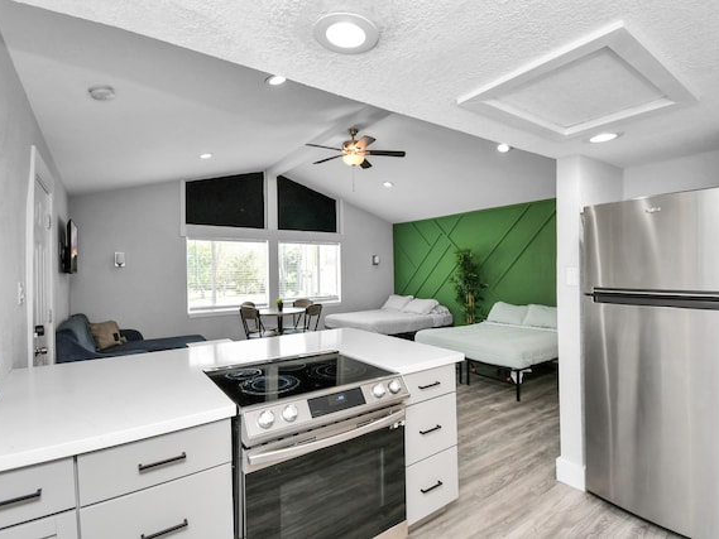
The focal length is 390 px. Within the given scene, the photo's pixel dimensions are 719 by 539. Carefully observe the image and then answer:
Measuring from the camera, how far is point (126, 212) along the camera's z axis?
5821mm

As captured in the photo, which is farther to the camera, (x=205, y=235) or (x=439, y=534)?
(x=205, y=235)

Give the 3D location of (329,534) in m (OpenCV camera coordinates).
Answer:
(-0.12, 1.10, 1.64)

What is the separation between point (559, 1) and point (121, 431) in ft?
5.88

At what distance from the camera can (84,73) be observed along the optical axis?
2.25 metres

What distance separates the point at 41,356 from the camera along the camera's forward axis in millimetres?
2737

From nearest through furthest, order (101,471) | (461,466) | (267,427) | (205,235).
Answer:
(101,471) < (267,427) < (461,466) < (205,235)

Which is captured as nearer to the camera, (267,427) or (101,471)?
(101,471)

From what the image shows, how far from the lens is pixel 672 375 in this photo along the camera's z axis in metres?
2.00

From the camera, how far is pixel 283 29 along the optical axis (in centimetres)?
122

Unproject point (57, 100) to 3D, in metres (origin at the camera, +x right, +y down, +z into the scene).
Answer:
(-1.85, -1.04, 2.46)

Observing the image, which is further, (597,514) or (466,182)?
(466,182)

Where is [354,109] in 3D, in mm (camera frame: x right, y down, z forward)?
(-51, -1738, 4263)

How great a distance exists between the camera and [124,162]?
4.27m

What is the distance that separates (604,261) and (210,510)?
2.33 m

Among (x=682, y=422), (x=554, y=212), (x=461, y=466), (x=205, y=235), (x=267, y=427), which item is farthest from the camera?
(x=205, y=235)

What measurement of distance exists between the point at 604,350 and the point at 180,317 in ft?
19.1

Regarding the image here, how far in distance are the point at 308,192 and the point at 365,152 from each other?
3.31 m

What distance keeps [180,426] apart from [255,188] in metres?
6.17

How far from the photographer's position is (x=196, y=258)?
654 cm

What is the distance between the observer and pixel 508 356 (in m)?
4.15

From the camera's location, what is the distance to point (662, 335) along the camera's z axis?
2.04 meters

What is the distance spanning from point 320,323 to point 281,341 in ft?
16.9
